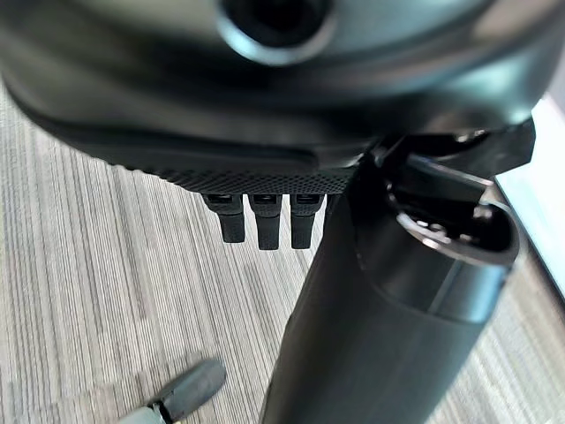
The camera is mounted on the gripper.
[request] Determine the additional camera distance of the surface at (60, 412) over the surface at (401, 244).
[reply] ~39.5cm
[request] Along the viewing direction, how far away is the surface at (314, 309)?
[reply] ~8.8cm
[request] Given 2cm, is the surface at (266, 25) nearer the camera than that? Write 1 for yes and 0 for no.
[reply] 0
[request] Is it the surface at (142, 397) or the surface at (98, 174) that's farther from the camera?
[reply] The surface at (98, 174)
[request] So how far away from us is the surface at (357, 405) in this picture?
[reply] ~8.3cm
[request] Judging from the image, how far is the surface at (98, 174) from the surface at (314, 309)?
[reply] ~68.6cm
